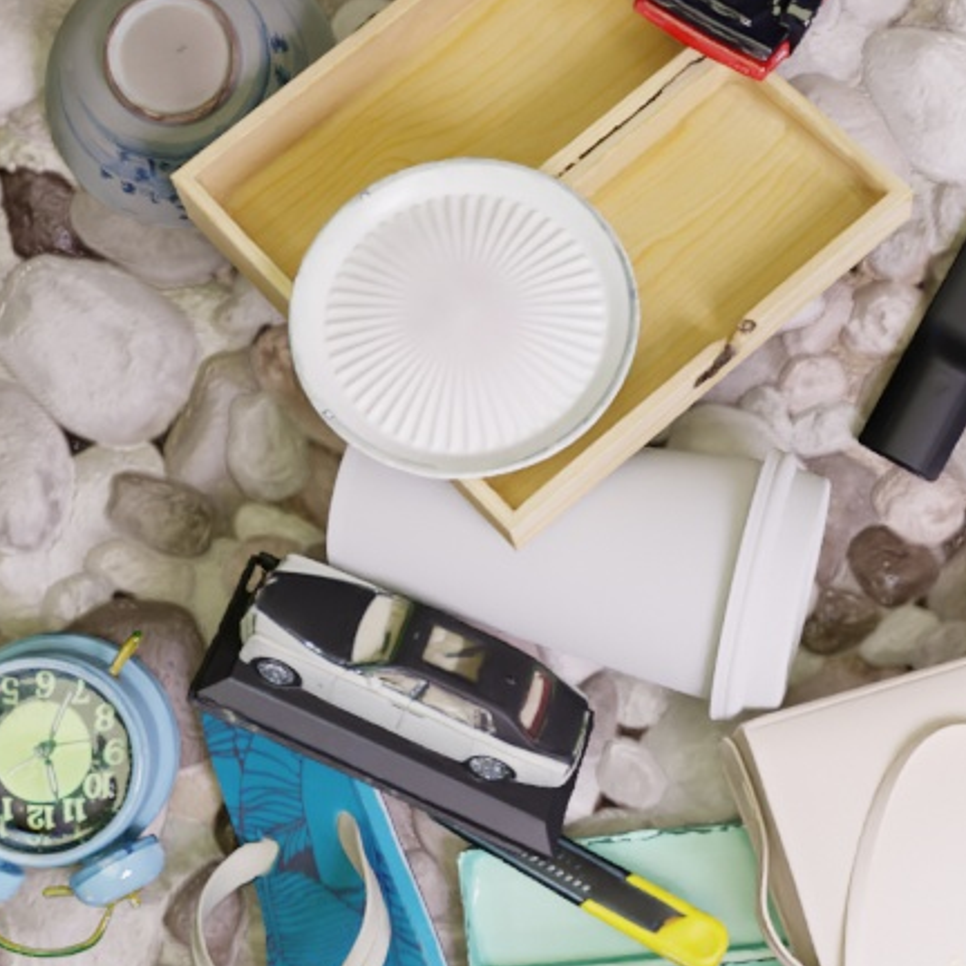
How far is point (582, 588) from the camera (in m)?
0.91
